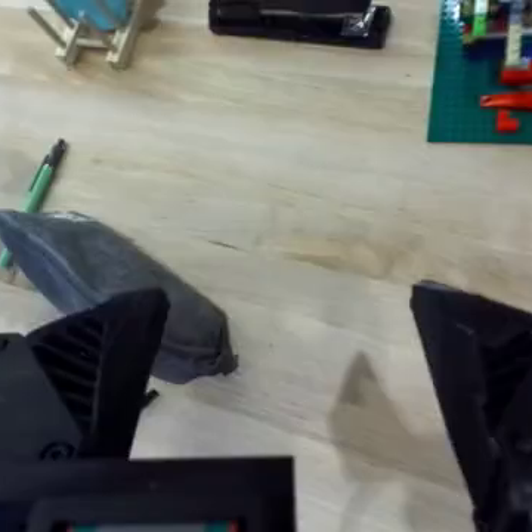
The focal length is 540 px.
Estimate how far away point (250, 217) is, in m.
0.493
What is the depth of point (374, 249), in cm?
45.4
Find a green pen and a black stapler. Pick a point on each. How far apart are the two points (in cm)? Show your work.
Green pen: pixel (40, 183), depth ≈ 55.9 cm
Black stapler: pixel (340, 22), depth ≈ 50.8 cm
Offset in the image plane ≈ 33.8 cm
Depth offset = 55.9 - 50.8 = 5.1 cm
Total distance = sqrt(offset in the image plane^2 + depth offset^2) = sqrt(33.8^2 + 5.1^2) = 34.2 cm
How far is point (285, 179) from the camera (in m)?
0.494
